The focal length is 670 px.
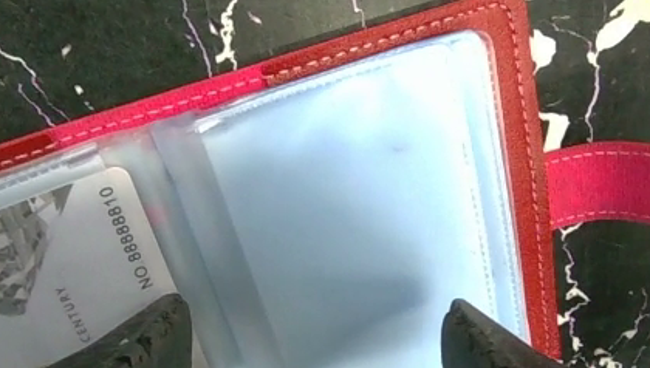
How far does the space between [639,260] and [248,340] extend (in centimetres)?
11.2

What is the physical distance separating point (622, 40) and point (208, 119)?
9.8cm

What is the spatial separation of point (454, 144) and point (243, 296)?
0.185ft

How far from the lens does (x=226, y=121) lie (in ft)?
0.435

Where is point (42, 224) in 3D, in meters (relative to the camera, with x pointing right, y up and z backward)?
(-0.055, -0.008, -0.129)

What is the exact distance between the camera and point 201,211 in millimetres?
138

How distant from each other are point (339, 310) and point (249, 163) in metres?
0.042

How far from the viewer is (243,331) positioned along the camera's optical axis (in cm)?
15.1

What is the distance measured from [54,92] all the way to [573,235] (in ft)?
0.426

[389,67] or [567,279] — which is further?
[567,279]

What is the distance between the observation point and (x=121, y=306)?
140mm

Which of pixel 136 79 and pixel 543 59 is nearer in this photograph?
pixel 136 79

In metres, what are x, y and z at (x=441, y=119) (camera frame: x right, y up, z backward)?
(0.024, 0.013, -0.141)

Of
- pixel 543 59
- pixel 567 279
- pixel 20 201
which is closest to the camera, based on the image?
pixel 20 201

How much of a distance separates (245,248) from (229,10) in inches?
1.91

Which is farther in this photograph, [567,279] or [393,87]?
[567,279]

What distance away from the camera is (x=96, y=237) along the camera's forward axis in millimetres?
134

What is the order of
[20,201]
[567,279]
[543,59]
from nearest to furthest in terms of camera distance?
[20,201], [543,59], [567,279]

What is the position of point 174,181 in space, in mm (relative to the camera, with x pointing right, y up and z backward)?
(-30, 0, -134)

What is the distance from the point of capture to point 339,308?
0.153 metres

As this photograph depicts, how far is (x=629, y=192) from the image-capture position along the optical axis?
0.164m

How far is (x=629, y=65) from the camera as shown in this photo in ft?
0.529

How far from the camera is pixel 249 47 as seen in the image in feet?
0.450
